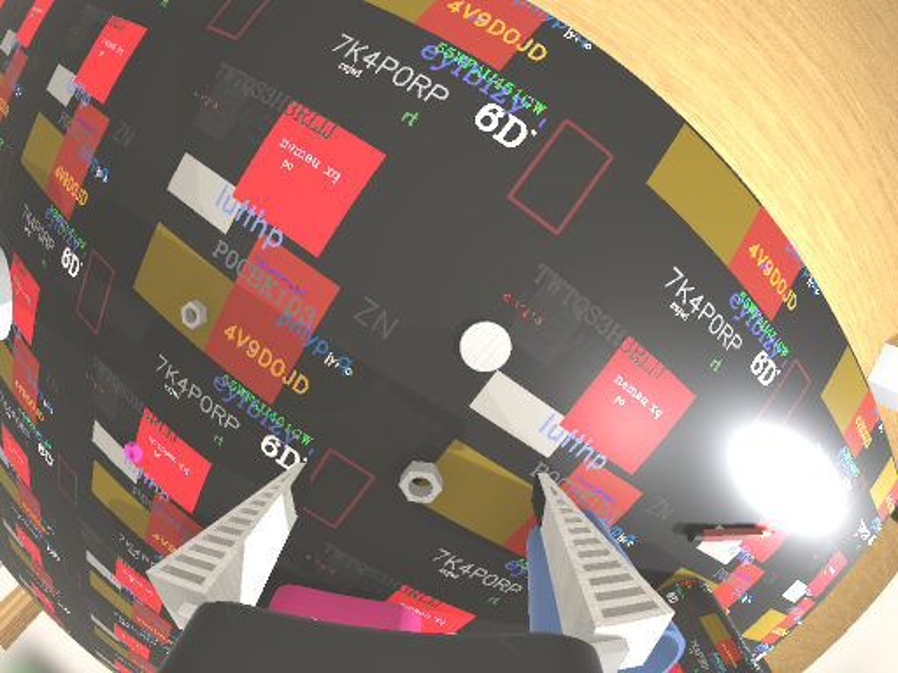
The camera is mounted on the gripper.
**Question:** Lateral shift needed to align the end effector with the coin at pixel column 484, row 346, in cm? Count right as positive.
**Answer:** +3.1

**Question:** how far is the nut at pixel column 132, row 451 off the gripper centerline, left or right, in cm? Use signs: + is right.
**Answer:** -20.1

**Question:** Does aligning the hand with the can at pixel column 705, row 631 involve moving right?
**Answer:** Yes

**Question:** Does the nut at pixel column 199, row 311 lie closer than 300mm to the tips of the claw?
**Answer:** Yes

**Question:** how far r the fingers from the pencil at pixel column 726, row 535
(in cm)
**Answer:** 21.9

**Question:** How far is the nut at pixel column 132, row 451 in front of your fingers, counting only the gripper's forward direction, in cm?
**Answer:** 1.3

